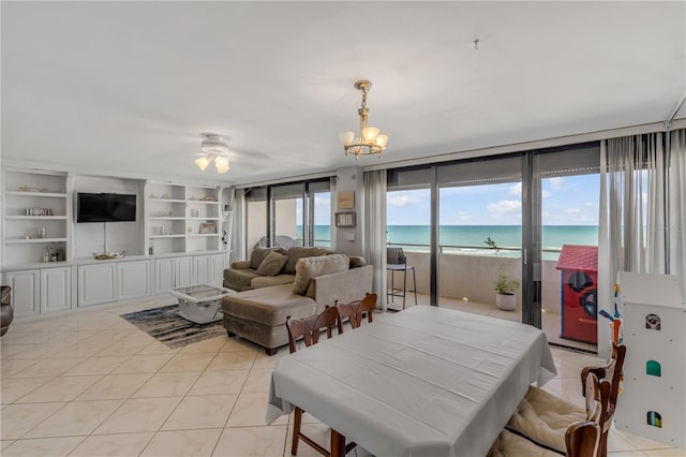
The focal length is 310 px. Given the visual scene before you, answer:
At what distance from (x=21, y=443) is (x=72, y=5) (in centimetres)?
266

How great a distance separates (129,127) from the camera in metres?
3.09

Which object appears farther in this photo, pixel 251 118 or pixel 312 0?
pixel 251 118

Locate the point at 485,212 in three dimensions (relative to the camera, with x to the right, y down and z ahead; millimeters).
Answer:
(1887, -207, 4078)

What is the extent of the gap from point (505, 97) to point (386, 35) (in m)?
1.29

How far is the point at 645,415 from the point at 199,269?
679cm

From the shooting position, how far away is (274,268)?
17.7 feet

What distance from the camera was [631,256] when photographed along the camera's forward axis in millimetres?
3076

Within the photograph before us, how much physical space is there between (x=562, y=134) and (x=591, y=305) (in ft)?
6.33

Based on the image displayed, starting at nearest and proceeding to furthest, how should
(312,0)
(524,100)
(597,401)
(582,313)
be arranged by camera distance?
(597,401), (312,0), (524,100), (582,313)

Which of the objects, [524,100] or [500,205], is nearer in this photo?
[524,100]

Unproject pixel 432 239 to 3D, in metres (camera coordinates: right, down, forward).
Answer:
(1.30, 0.16, 4.47)

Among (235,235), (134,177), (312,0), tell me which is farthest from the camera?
(235,235)

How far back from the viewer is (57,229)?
5.17 meters

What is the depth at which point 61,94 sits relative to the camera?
2322mm

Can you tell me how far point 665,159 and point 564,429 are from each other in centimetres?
300

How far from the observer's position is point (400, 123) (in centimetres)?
301

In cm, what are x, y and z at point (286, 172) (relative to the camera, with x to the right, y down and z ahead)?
(-106, -106, 576)

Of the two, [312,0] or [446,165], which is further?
[446,165]

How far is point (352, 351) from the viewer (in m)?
1.75

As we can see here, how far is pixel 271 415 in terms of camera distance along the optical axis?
162 centimetres

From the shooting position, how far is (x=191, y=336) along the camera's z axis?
12.9 feet

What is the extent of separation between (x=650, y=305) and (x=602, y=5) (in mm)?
1938
